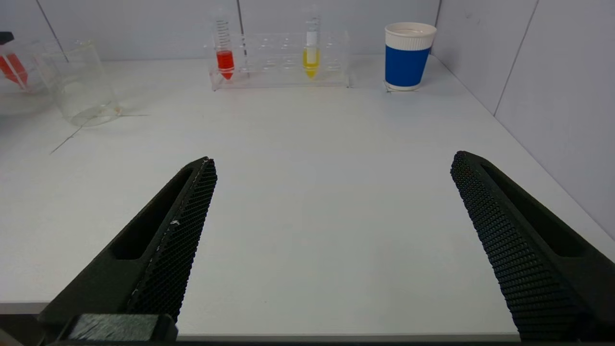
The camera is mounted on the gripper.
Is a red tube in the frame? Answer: Yes
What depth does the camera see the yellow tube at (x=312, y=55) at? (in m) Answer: 0.509
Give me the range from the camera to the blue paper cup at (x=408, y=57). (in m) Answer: 0.475
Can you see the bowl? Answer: No
